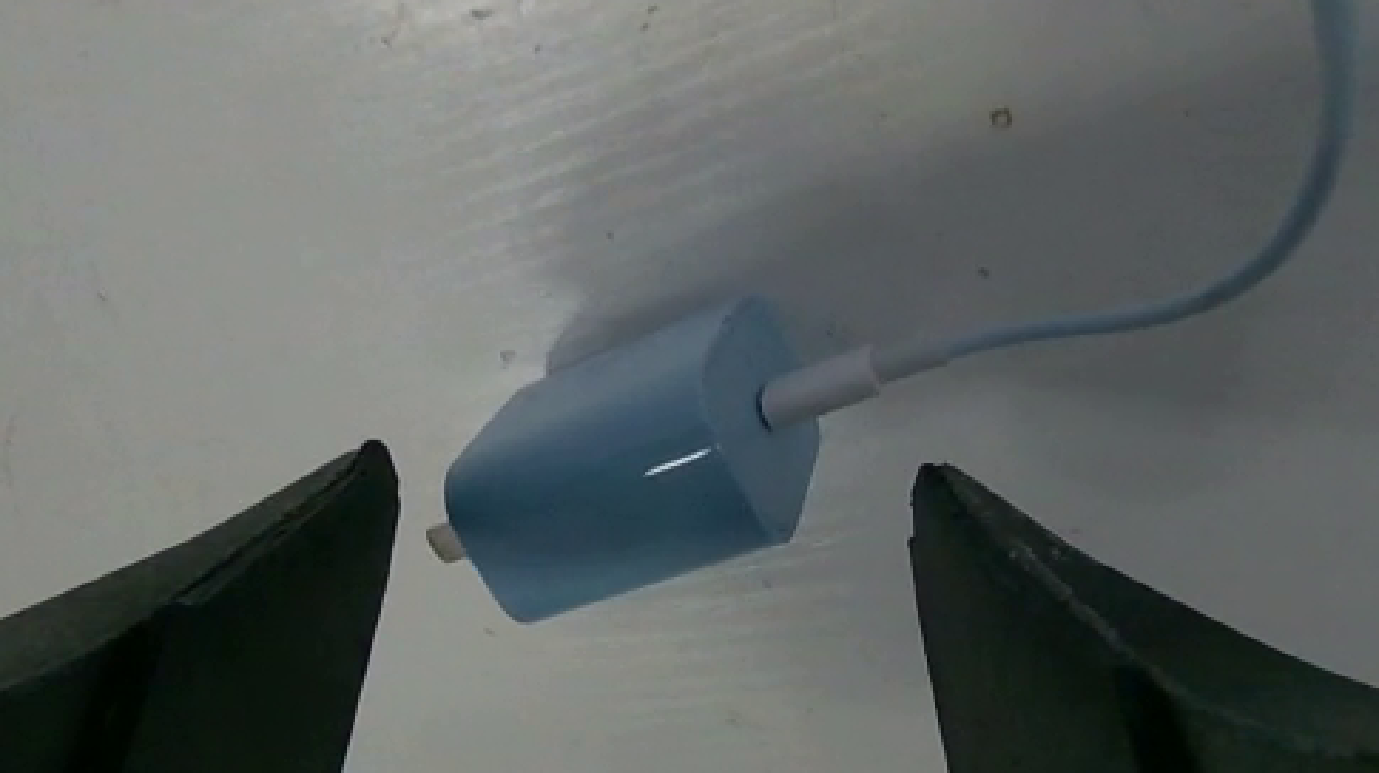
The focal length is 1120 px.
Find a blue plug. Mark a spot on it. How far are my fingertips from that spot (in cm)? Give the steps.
Where the fingertips would meet: at (650, 484), depth ≈ 14.9 cm
Blue plug: at (632, 470), depth ≈ 14.6 cm
Forward = object depth − fingertip depth = 14.6 − 14.9 = -0.3 cm
Right of the fingertips ≈ -0.2 cm
Down from the fingertips ≈ -0.2 cm
Total distance = √(forward² + right² + down²) = √((-0.3)² + (-0.2)² + (-0.2)²) = 0.4 cm
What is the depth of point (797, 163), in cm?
16.8
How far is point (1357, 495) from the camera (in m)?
0.168
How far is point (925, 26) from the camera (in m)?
0.157
